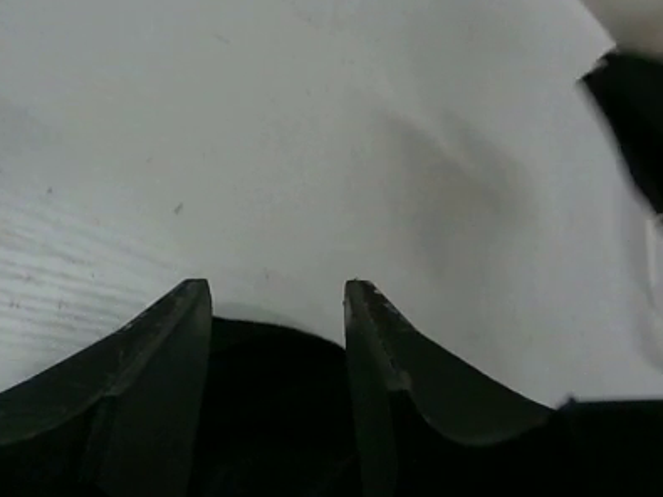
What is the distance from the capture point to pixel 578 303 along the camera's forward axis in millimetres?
541

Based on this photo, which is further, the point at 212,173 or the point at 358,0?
the point at 358,0

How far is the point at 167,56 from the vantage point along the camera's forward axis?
0.28 metres

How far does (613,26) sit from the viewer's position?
27.62 inches

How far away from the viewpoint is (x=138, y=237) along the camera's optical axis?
0.833 ft

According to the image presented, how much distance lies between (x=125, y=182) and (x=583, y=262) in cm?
42.6

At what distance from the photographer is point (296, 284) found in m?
0.31

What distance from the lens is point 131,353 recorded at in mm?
96

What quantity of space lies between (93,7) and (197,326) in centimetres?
17.8

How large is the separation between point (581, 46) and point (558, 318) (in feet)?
0.92

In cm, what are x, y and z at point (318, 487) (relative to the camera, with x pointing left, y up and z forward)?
(0.6, -10.9, 30.2)

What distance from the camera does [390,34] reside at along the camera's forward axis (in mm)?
399

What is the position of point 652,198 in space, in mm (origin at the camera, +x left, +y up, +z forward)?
(-162, 25, 339)

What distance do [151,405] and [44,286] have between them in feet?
0.50

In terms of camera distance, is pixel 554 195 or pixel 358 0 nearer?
pixel 358 0

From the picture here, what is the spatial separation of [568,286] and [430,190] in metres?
0.19

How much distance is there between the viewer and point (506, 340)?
44.9cm

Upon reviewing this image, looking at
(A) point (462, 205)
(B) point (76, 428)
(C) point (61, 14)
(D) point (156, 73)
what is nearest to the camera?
(B) point (76, 428)

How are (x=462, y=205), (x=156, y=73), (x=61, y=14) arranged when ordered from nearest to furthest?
(x=61, y=14) < (x=156, y=73) < (x=462, y=205)

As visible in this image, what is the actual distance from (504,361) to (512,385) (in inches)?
0.70

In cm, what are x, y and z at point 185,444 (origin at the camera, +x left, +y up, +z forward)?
(2.6, -3.5, 11.8)

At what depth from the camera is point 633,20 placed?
27.91 inches
